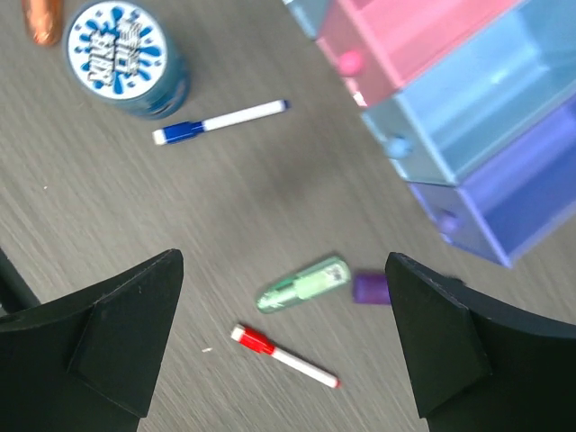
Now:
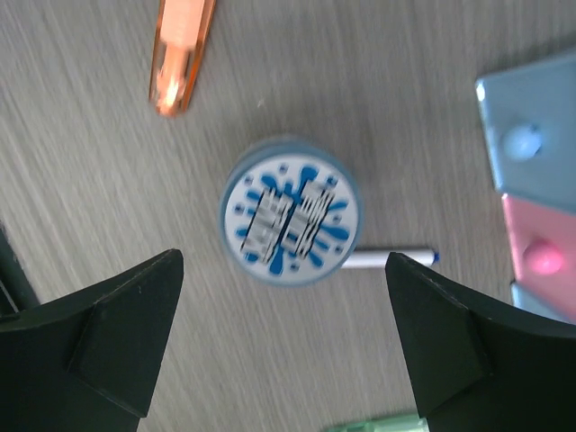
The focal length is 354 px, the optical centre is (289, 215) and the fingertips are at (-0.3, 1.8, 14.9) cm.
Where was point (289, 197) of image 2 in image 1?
[111, 34]
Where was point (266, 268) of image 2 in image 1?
[111, 90]
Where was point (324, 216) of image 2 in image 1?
[138, 41]
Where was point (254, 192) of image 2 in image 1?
[84, 35]
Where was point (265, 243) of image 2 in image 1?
[105, 71]
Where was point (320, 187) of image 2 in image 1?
[129, 21]
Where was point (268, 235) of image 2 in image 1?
[104, 65]
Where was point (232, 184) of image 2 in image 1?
[69, 34]
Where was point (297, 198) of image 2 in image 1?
[115, 32]
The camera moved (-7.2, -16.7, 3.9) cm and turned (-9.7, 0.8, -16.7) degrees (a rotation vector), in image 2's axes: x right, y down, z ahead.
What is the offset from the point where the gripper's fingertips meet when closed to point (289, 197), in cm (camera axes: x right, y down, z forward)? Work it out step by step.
Same point in image 1: (111, 34)
Lens distortion: small
Without the rotation = (111, 34) rotated by (9.7, -0.8, 16.7) degrees = (159, -103)
Shift in y = -103 - 197 = -300 px
Pixels from centre = -103 - 215 = -318 px
Depth = (focal length * move down - pixels from centre * move ahead) / shift = (354 * (-16.7) - (-318) * 3.9) / (-300) = (-5911.8 - (-1240.2)) / (-300) = -4671.6 / (-300) = 15.6 cm
Right of the camera = (x - centre x) * depth / focal length = (289 - 289) * 15.6 / 354 = 0.0 cm
Down from the camera = (y - centre y) * depth / focal length = (197 - 215) * 15.6 / 354 = -0.8 cm
Offset = (right, down, depth) - fingertips = (0.0, -0.8, 15.6) - (-0.3, 1.8, 14.9) = (0.3, -2.6, 0.7) cm
Between the fingers? no
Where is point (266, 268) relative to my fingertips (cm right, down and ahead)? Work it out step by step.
Same point in image 1: (111, 90)
Lens distortion: small
Without the rotation = (111, 90) rotated by (9.7, -0.8, 16.7) degrees = (145, -36)
Shift in y = -36 - 268 = -304 px
Pixels from centre = -36 - 215 = -251 px
Depth = (focal length * move down - pixels from centre * move ahead) / shift = (354 * (-16.7) - (-251) * 3.9) / (-304) = (-5911.8 - (-978.9)) / (-304) = -4932.9 / (-304) = 16.2 cm
Right of the camera = (x - centre x) * depth / focal length = (266 - 289) * 16.2 / 354 = -1.1 cm
Down from the camera = (y - centre y) * depth / focal length = (268 - 215) * 16.2 / 354 = 2.4 cm
Offset = (right, down, depth) - fingertips = (-1.1, 2.4, 16.2) - (-0.3, 1.8, 14.9) = (-0.8, 0.6, 1.3) cm
Between the fingers? maybe
